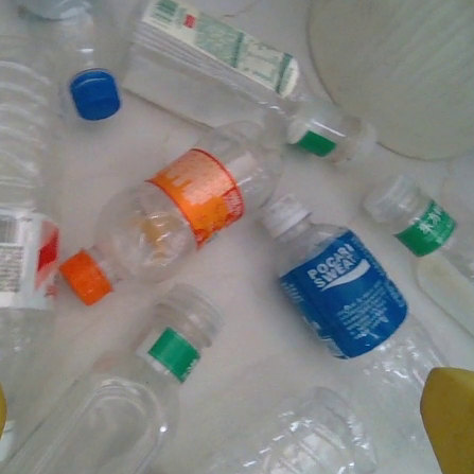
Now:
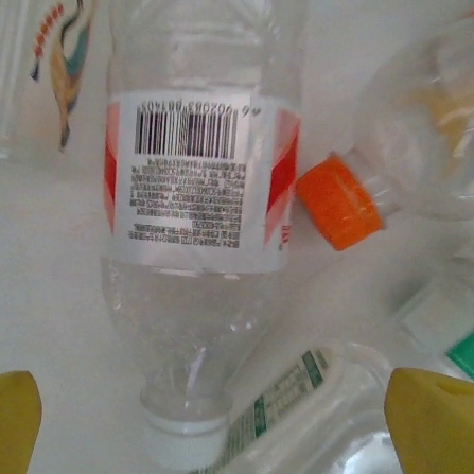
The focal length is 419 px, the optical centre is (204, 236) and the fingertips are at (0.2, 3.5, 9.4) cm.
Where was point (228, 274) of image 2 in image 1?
[12, 308]
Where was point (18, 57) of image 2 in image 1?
out of view
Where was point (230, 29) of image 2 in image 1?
[15, 179]
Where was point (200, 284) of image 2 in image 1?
out of view
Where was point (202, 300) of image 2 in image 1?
out of view
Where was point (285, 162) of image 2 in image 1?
[48, 247]
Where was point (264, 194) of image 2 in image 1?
[34, 263]
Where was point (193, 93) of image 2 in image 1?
out of view
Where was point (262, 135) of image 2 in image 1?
[33, 232]
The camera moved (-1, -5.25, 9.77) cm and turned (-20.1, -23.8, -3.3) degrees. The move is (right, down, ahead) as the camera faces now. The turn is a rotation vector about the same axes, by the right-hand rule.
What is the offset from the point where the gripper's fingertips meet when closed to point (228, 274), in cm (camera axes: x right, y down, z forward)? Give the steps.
Match in image 1: (12, 308)
Lens distortion: small
Without the rotation = (12, 308) rotated by (20.1, 23.8, 3.3) degrees = (200, 152)
Parallax in y = 152 - 274 = -122 px
Pixels from centre = 152 - 236 = -84 px
Depth = (focal length * move down - pixels from centre * move ahead) / parallax = (419 * (-5.25) - (-84) * 9.77) / (-122) = (-2199.75 - (-820.68)) / (-122) = -1379.07 / (-122) = 11.3 cm
Right of the camera = (x - centre x) * depth / focal length = (228 - 204) * 11.3 / 419 = 0.6 cm
Down from the camera = (y - centre y) * depth / focal length = (274 - 236) * 11.3 / 419 = 1.0 cm
Offset = (right, down, depth) - fingertips = (0.6, 1.0, 11.3) - (0.2, 3.5, 9.4) = (0.4, -2.5, 1.9) cm
Between the fingers? no
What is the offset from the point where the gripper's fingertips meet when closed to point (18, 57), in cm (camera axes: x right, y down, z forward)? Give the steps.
Match in image 1: out of view, so can't triangulate
Depth ~ 12.3 cm
Right of the camera = (x - centre x) * depth / focal length = (18 - 204) * 12.3 / 419 = -5.5 cm
Down from the camera = (y - centre y) * depth / focal length = (57 - 236) * 12.3 / 419 = -5.3 cm
Offset = (right, down, depth) - fingertips = (-5.5, -5.3, 12.3) - (0.2, 3.5, 9.4) = (-5.7, -8.8, 2.9) cm
Between the fingers? no
